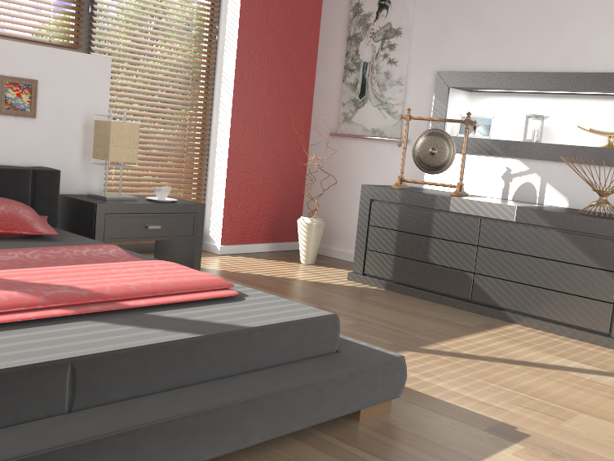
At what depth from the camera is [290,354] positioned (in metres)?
2.14

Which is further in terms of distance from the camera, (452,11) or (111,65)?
(452,11)

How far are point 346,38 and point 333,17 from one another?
211 mm

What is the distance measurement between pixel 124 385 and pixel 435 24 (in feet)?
12.1

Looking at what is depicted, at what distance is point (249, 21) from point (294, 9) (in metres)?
0.45

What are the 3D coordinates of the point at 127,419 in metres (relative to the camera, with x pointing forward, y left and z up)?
(1.62, 0.40, -0.42)

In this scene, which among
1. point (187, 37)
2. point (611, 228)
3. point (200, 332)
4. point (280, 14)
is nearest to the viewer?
point (200, 332)

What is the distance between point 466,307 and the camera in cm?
396

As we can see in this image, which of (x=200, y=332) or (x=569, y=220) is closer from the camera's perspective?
(x=200, y=332)

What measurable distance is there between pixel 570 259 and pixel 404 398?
1.53 metres

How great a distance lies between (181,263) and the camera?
14.1ft

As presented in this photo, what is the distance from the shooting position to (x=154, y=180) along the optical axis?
4.77 metres

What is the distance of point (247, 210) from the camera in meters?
5.18

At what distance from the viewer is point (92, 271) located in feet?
7.63

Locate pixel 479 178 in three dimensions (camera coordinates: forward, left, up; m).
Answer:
(4.54, -1.09, 0.33)

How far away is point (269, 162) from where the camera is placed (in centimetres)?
526

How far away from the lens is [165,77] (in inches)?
186

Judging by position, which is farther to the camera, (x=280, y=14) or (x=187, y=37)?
(x=280, y=14)

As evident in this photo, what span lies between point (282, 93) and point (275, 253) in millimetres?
1167

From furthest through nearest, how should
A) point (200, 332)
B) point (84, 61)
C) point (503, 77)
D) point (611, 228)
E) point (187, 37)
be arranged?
point (187, 37), point (503, 77), point (84, 61), point (611, 228), point (200, 332)

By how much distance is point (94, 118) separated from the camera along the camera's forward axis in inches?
161

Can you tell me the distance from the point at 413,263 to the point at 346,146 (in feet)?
4.52

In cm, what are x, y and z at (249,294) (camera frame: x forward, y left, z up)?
(245, 20, -21)
